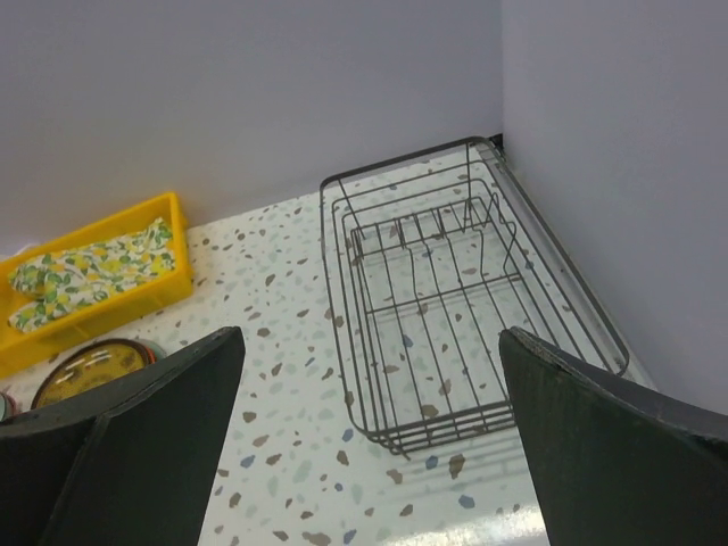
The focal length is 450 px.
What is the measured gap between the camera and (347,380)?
1.829 ft

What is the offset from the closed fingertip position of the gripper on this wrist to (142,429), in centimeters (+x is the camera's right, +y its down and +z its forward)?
(-4.3, 1.1, -6.4)

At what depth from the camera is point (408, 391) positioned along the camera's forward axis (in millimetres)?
529

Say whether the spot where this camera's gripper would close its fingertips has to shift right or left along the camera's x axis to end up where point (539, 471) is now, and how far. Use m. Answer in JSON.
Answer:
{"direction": "right", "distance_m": 0.044}

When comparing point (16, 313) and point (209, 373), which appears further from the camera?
point (16, 313)

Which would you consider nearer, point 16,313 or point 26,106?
point 26,106

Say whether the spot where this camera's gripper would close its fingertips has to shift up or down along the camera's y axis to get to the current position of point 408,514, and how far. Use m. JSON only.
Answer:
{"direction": "down", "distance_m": 0.215}

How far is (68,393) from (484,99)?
790 millimetres

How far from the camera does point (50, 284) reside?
674 mm

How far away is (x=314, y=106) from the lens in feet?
2.488

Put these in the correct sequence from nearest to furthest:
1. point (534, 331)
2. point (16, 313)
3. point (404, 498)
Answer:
point (404, 498)
point (534, 331)
point (16, 313)

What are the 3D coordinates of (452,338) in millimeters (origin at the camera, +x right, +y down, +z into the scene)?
(99, 73, 563)

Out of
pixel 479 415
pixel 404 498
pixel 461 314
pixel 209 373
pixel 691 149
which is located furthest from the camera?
pixel 461 314

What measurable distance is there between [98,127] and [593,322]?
2.639ft

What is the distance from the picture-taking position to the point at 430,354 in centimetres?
55.5

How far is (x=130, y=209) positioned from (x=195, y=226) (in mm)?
116

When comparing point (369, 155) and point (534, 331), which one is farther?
point (369, 155)

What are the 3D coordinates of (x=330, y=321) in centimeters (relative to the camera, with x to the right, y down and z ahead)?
(-5.9, 5.8, 62.6)

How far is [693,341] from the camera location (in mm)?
422

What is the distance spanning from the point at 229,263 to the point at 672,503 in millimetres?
753

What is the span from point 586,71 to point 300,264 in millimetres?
467

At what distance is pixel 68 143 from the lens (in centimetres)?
74.3

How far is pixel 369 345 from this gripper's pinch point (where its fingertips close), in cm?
44.0

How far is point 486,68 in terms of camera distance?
0.753m

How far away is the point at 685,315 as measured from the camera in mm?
425

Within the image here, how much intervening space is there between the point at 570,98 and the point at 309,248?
43.2 centimetres

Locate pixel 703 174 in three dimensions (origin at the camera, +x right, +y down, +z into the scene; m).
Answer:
(0.268, -0.085, 0.358)
